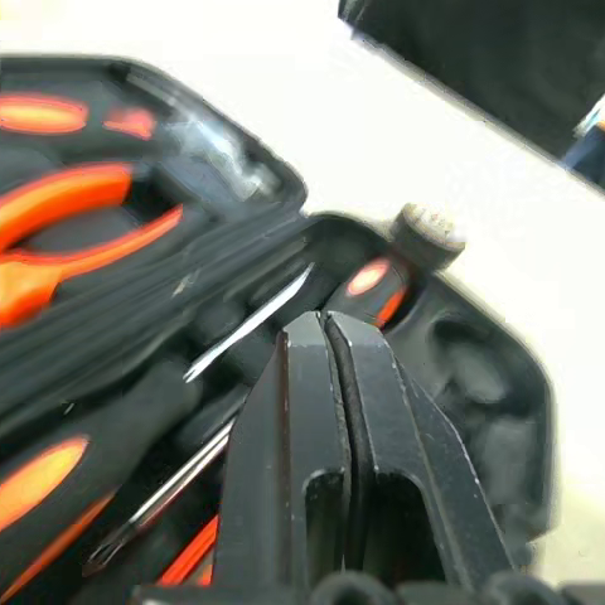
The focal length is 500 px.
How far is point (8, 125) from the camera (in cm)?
18.4
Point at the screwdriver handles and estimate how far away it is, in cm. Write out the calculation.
Position in the image: (20, 493)
Edges: (12, 460), (77, 536)
Size in the image = sqrt((77 - 12)**2 + (536 - 460)**2) = 100 px
Real size ~ 2.2 cm
Depth = focal length * real size / size in the image = 500 * 2.2 / 100 = 11.0 cm
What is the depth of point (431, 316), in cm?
21.8
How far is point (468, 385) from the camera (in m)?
0.199
